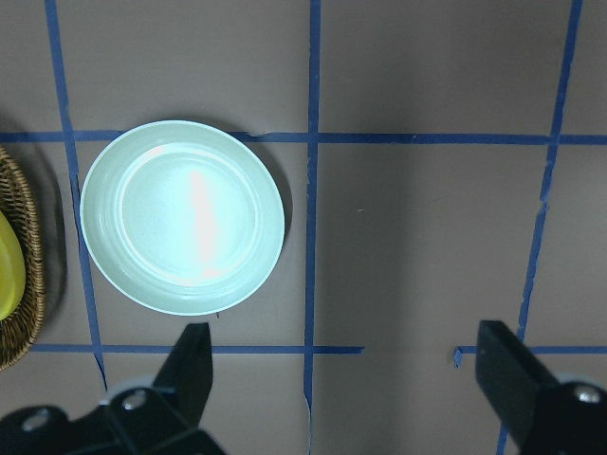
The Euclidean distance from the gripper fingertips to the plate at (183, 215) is 32.8 cm.
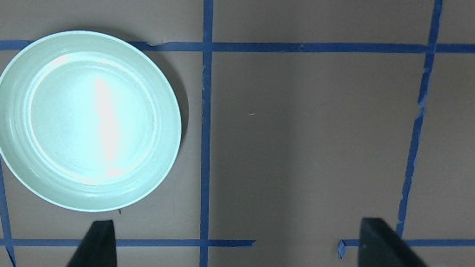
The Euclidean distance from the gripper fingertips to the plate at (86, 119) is 32.6 cm.
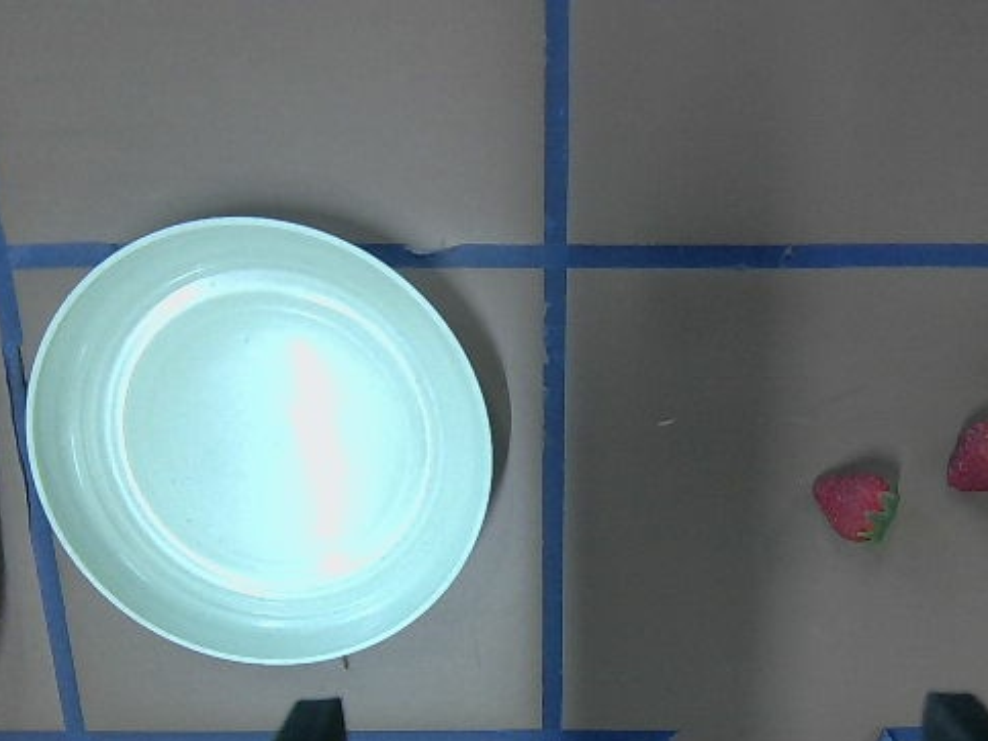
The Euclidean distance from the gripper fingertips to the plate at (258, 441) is 31.3 cm.
